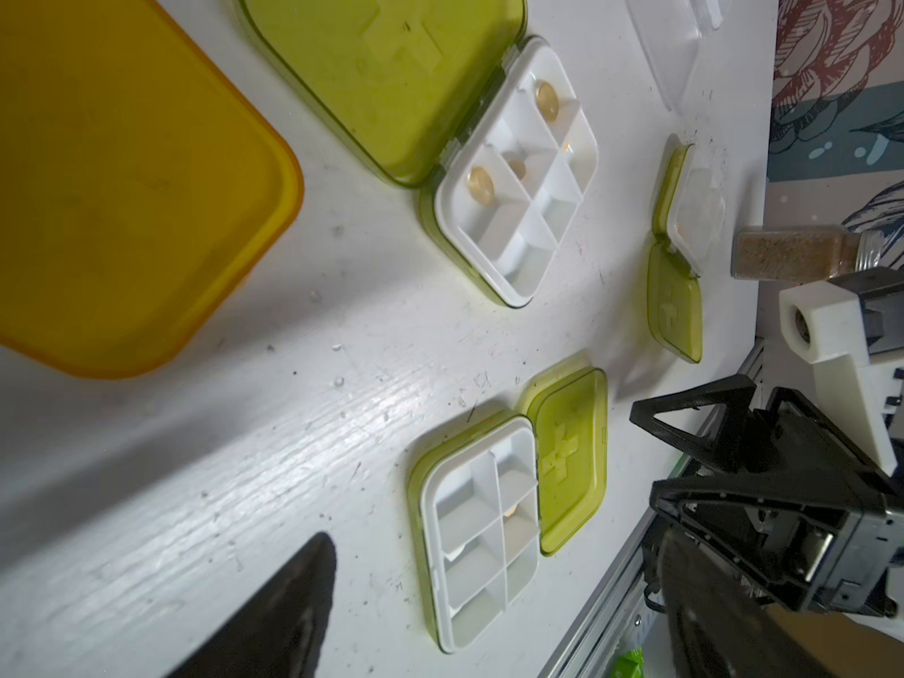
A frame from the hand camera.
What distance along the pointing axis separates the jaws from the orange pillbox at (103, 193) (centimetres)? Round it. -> 3 centimetres.
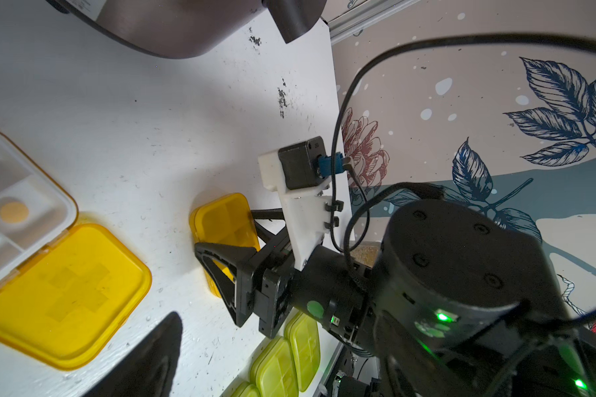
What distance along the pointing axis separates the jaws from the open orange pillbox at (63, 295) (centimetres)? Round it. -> 4 centimetres.
